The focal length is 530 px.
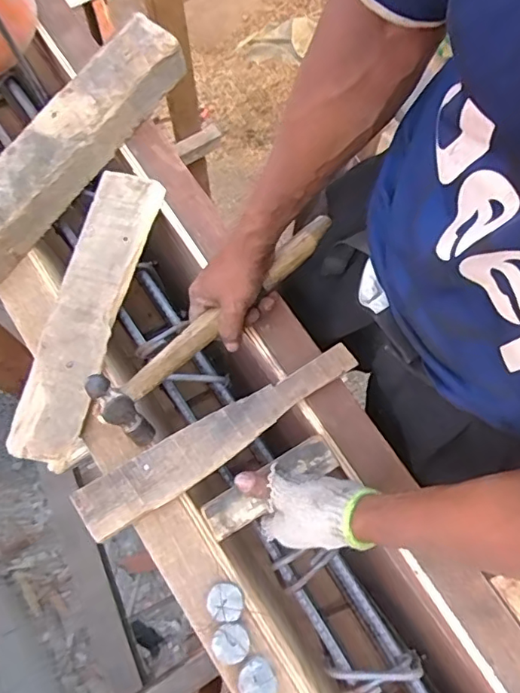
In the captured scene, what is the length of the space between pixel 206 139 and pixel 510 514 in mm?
1289

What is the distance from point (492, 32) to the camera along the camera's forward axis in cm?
21.7

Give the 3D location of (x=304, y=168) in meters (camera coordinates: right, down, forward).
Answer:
(0.039, -0.156, 0.461)

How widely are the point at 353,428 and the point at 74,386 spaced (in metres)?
0.311

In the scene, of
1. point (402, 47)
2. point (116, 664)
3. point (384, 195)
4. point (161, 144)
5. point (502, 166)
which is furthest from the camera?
point (116, 664)

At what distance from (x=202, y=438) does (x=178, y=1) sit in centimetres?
90.6

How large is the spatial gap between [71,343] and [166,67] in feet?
1.200

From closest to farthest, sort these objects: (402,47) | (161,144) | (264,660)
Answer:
(402,47)
(264,660)
(161,144)

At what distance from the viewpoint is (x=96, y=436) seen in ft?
1.935

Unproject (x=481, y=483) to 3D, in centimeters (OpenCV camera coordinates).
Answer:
(17.0, 10.5, 40.4)

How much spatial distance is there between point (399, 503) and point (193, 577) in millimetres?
236

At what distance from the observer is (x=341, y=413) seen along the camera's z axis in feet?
1.959

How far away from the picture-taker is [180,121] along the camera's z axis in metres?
1.402

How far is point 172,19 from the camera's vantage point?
1.053m

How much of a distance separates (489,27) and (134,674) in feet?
6.306

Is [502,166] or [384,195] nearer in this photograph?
[502,166]

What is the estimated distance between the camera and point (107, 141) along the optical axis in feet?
2.137

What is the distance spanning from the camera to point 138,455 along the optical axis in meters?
0.577

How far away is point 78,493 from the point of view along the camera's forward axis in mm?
555

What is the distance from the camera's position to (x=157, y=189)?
25.67 inches

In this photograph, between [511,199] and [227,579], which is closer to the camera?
[511,199]

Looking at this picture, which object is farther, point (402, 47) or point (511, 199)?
point (402, 47)

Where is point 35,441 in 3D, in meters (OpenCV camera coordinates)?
(-0.238, 0.101, 0.559)
